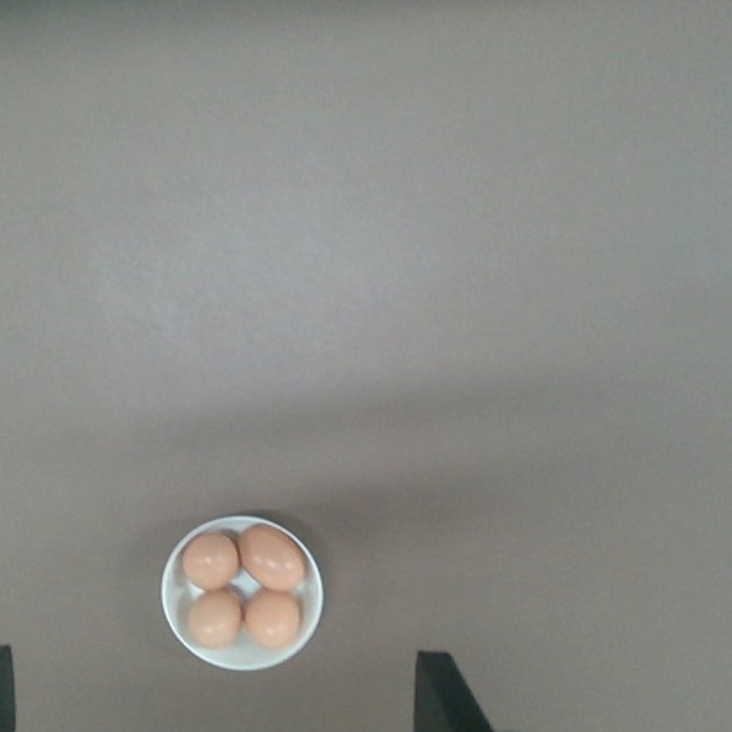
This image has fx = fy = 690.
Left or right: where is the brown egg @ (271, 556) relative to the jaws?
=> right
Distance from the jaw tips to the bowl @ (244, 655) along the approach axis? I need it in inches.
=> 13.4
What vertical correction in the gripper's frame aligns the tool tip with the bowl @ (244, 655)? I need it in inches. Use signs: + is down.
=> 6.3
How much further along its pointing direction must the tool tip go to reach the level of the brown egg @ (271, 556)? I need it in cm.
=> 33.6
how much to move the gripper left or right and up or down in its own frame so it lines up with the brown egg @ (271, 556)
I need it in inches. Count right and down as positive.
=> (0.7, 3.2)
